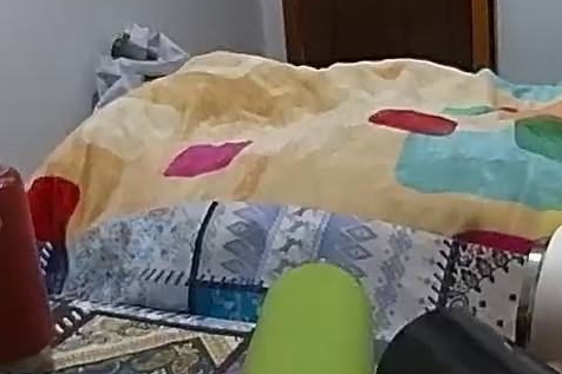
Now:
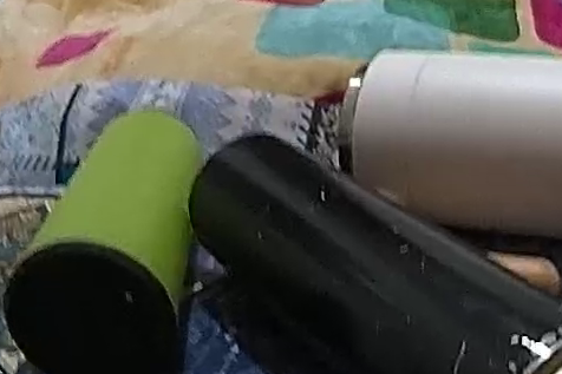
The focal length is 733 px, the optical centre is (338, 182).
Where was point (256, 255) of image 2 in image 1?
out of view
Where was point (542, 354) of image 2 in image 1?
out of view
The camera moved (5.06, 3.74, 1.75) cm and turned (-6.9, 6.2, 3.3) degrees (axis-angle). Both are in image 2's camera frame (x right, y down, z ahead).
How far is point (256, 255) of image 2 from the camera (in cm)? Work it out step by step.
Match in image 1: out of view, so can't triangulate
Depth ≈ 26.5 cm
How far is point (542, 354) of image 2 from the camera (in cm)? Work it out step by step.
Match in image 1: out of view, so can't triangulate
Depth ≈ 17.4 cm
